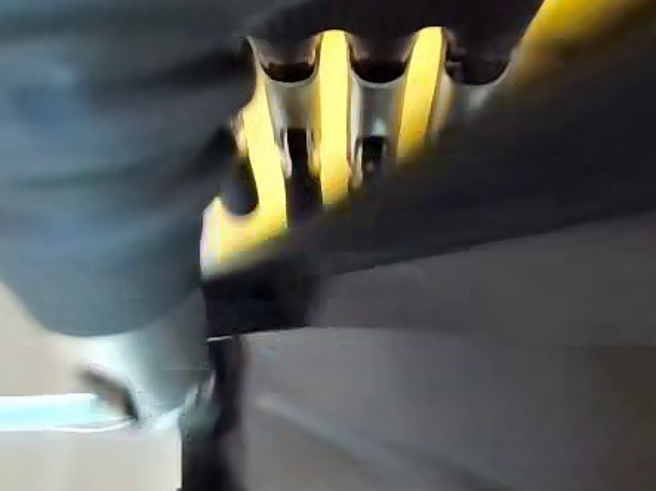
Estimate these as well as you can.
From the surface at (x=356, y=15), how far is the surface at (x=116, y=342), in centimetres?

Just about 9.4 cm.

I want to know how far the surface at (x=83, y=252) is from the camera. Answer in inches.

The surface at (x=83, y=252) sits about 3.5 in away.

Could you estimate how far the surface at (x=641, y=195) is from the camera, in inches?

3.0 in.

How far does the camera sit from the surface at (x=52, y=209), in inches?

Approximately 3.1 in.

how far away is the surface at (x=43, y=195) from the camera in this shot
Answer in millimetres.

Its depth is about 76 mm.

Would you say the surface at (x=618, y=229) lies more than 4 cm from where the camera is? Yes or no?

Yes.

